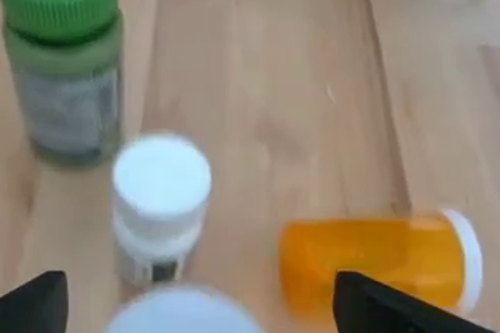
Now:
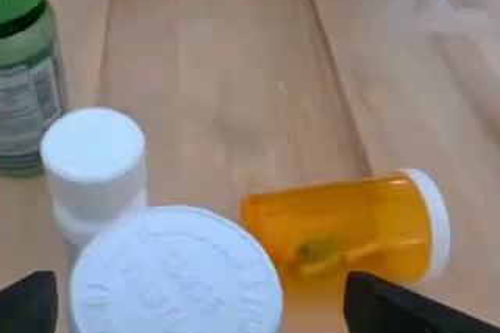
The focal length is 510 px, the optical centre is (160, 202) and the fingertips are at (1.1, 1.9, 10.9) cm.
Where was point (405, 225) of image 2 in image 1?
[440, 265]
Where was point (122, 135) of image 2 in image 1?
[190, 170]
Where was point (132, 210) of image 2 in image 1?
[187, 237]
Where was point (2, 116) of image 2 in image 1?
[63, 117]
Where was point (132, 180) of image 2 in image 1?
[195, 213]
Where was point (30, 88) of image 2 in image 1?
[94, 94]
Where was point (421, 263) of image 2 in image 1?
[449, 299]
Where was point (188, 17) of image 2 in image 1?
[240, 3]
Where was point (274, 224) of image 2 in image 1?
[314, 250]
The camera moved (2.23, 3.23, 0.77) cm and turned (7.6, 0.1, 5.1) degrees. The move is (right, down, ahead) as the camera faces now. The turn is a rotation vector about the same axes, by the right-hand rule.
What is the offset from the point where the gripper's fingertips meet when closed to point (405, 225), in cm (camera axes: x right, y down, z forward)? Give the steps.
Match in image 1: (440, 265)
Lens distortion: small
With the camera's turn undone = (440, 265) rotated by (-7.6, -0.1, -5.1) degrees = (453, 309)
Parallax in y = 309 − 225 = 84 px
Pixels from centre = 309 − 202 = 107 px
Depth = (focal length × move down − pixels from centre × move ahead) / parallax = (510 × 3.23 − 107 × 0.77) / 84 = (1647.3 − 82.39) / 84 = 1564.91 / 84 = 18.6 cm
Right of the camera = (x − centre x) × depth / focal length = (405 − 160) × 18.6 / 510 = 8.9 cm
Down from the camera = (y − centre y) × depth / focal length = (225 − 202) × 18.6 / 510 = 0.8 cm
Offset = (right, down, depth) − fingertips = (8.9, 0.8, 18.6) − (1.1, 1.9, 10.9) = (7.8, -1.1, 7.7) cm
Between the fingers? no
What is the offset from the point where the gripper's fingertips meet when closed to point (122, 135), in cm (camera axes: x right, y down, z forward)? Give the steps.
Match in image 1: (190, 170)
Lens distortion: small
With the camera's turn undone = (190, 170) rotated by (-7.6, -0.1, -5.1) degrees = (189, 235)
Parallax in y = 235 − 135 = 100 px
Pixels from centre = 235 − 202 = 33 px
Depth = (focal length × move down − pixels from centre × move ahead) / parallax = (510 × 3.23 − 33 × 0.77) / 100 = (1647.3 − 25.41) / 100 = 1621.89 / 100 = 16.2 cm
Right of the camera = (x − centre x) × depth / focal length = (122 − 160) × 16.2 / 510 = -1.2 cm
Down from the camera = (y − centre y) × depth / focal length = (135 − 202) × 16.2 / 510 = -2.1 cm
Offset = (right, down, depth) − fingertips = (-1.2, -2.1, 16.2) − (1.1, 1.9, 10.9) = (-2.3, -4.0, 5.3) cm
Between the fingers? no
